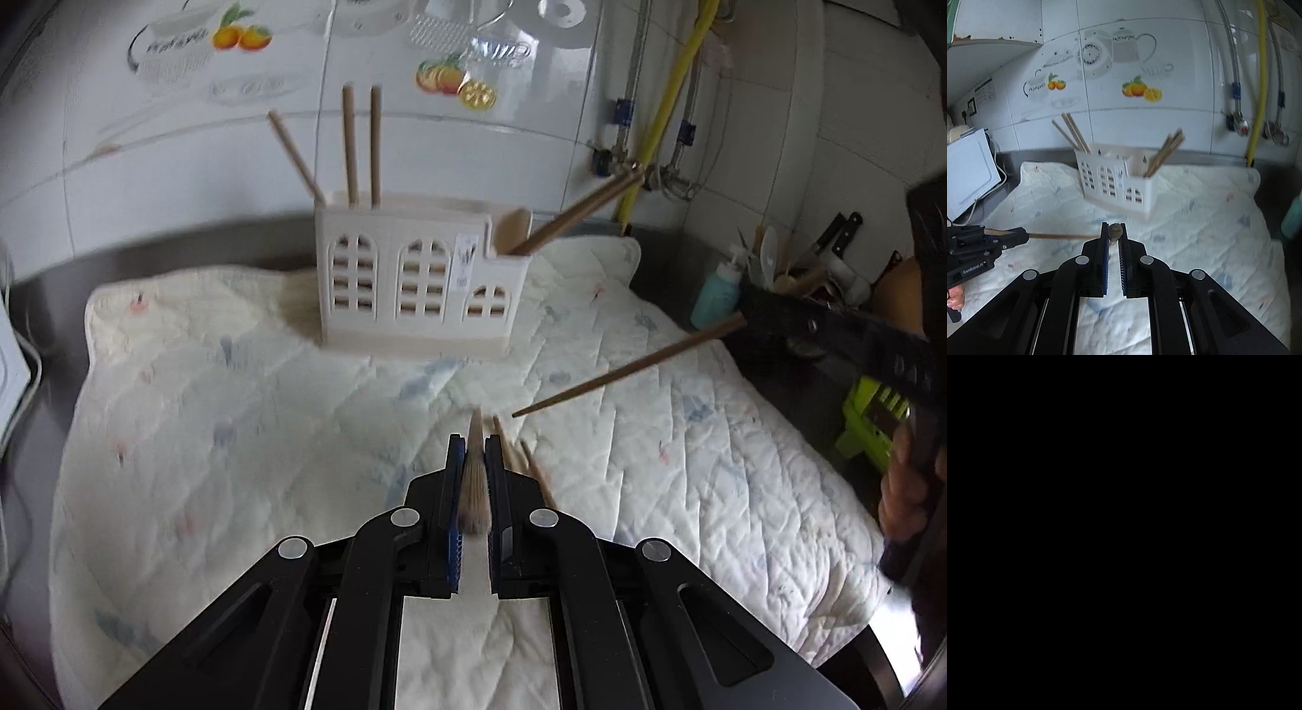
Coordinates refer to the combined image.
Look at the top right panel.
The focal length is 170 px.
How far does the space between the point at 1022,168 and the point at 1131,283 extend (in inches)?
24.38

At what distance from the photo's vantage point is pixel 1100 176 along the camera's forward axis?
1.218ft

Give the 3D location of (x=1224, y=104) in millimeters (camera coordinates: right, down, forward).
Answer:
(253, -185, 339)

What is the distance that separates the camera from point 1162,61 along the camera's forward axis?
0.328m

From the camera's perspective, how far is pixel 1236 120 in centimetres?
31.3

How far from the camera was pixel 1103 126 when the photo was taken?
1.477ft

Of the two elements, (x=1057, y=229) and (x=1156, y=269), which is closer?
(x=1156, y=269)

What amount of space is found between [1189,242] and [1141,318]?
6.95 inches

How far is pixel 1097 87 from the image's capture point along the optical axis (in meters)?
0.397

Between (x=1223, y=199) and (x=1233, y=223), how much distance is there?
9.2 centimetres

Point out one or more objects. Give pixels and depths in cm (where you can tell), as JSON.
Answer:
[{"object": "white microwave", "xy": [964, 175]}, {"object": "white house-shaped holder", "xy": [1115, 180], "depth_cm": 35.3}, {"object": "teal bottle", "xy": [1297, 216]}]

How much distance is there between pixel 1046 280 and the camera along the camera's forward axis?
0.063 metres

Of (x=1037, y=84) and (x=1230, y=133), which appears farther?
(x=1037, y=84)

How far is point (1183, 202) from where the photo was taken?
41.4 centimetres

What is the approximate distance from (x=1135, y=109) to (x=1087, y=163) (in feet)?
0.607

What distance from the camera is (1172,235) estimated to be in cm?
32.3

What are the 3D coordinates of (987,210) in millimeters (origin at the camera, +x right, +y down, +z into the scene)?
(-470, 109, 432)

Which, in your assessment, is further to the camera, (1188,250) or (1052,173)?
(1052,173)
